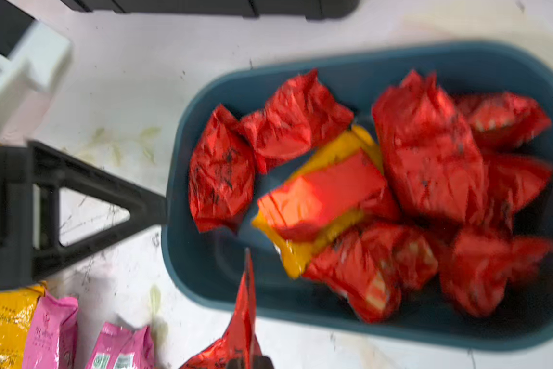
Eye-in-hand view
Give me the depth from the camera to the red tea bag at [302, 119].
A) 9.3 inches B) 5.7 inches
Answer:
A
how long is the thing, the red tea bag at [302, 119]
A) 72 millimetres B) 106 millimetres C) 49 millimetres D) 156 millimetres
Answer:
A
